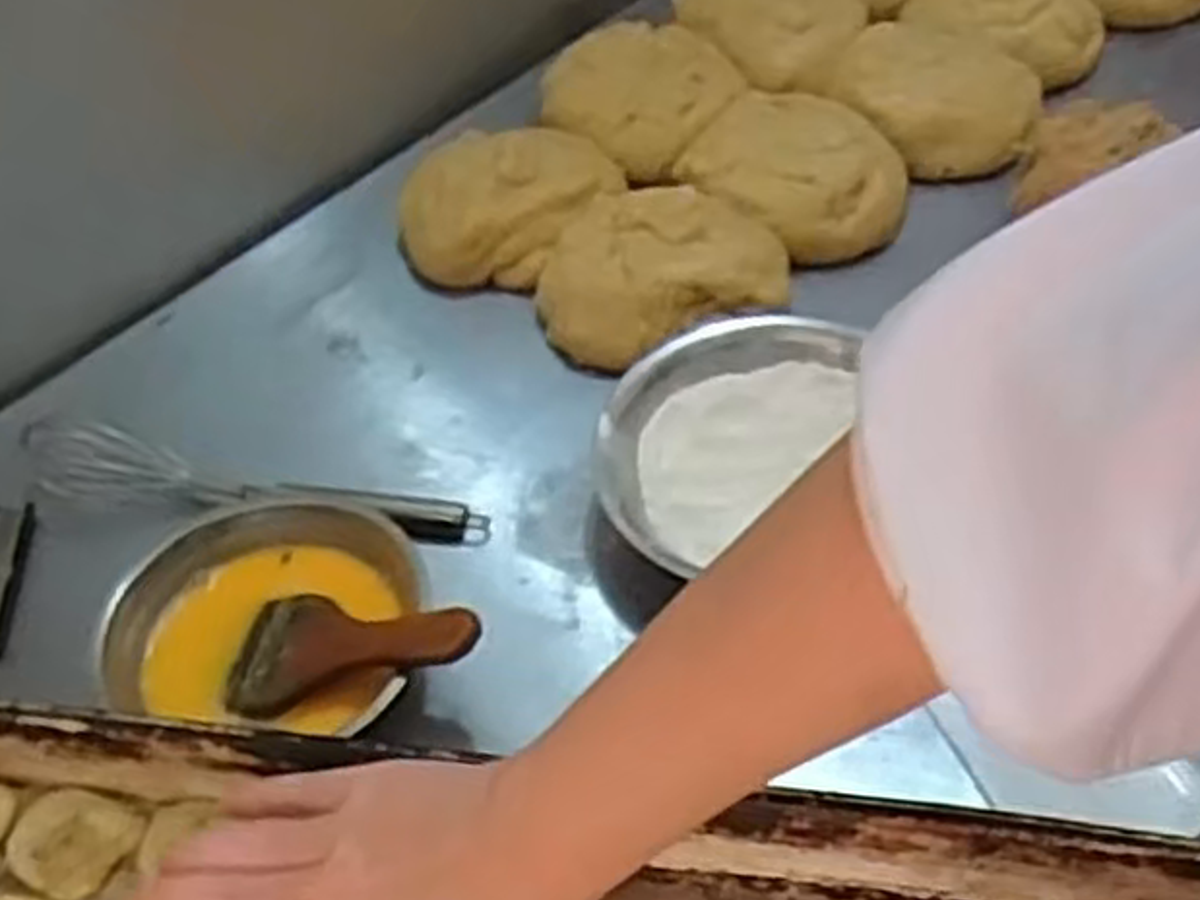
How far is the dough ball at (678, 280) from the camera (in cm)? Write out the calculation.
Edges: (544, 334), (778, 237)
True size across the line of sight: about 16.1 cm
Size in pixels = sqrt((778 - 544)^2 + (334 - 237)^2) = 253 px
Focal length: about 1340 px
Distance = focal length * true size / size in pixels = 1340 * 16.1 / 253 = 85.3 cm
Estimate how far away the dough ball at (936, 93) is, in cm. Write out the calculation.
Edges: (828, 92), (1042, 92)
True size across the line of sight: about 14.9 cm
Size in pixels = 1042 - 828 = 214 px
Distance = focal length * true size / size in pixels = 1340 * 14.9 / 214 = 93.3 cm
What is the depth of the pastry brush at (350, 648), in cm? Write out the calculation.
Edges: (224, 699), (479, 619)
True size across the line of sight: about 13.3 cm
Size in pixels = sqrt((479 - 224)^2 + (699 - 619)^2) = 267 px
Distance = focal length * true size / size in pixels = 1340 * 13.3 / 267 = 66.7 cm
